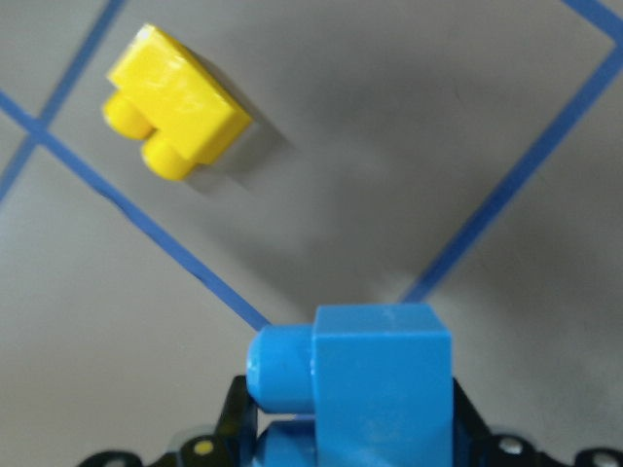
Can you tell me which is farther away, the point at (18, 164) or the point at (221, 124)? the point at (18, 164)
Which is further off, the point at (272, 390) or the point at (206, 413)? the point at (206, 413)
Hey, which is nearer the camera, the point at (238, 449) or the point at (524, 286)? the point at (238, 449)
Guess how far the point at (330, 375) is from the lens. 12.3cm
